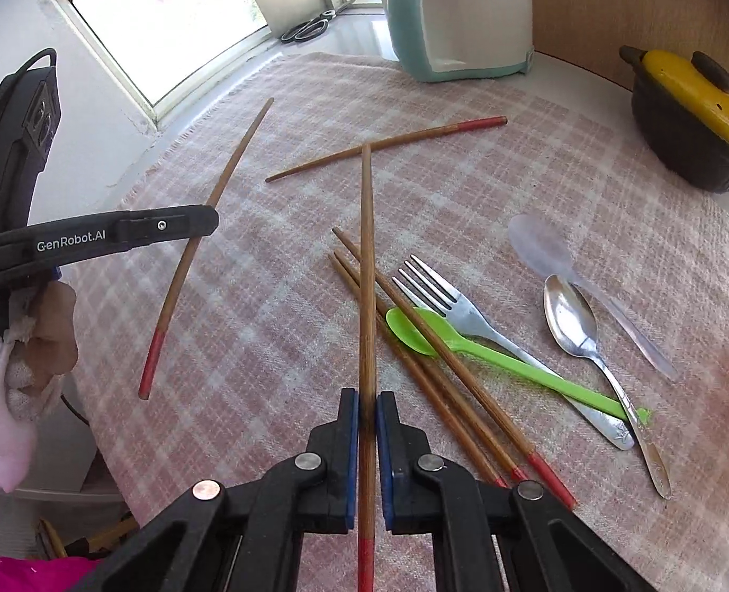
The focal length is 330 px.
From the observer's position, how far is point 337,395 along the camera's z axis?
7.16 inches

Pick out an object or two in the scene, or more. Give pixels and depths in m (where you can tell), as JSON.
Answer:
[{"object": "green spoon", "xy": [470, 344], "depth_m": 0.172}, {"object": "yellow lid", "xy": [698, 91]}]

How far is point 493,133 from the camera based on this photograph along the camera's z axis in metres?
0.24

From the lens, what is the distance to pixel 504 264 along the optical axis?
0.19 metres

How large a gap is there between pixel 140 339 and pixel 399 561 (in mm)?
266

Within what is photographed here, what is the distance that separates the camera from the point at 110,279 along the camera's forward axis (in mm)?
287

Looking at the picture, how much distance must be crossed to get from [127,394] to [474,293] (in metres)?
0.29

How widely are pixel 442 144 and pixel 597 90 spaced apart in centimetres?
23.8

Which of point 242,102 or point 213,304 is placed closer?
point 213,304

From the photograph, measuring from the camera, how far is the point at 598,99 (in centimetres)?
24.2

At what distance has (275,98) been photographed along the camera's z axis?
1.136 feet

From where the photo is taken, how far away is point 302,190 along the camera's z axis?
0.26 m

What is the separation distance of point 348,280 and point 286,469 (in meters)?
0.15

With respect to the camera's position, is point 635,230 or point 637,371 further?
point 635,230

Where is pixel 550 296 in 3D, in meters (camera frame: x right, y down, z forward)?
(0.106, -0.001, 0.165)

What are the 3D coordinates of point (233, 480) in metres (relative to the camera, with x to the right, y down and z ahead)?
(-0.084, 0.117, 0.172)

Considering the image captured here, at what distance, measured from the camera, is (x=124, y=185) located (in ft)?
1.24
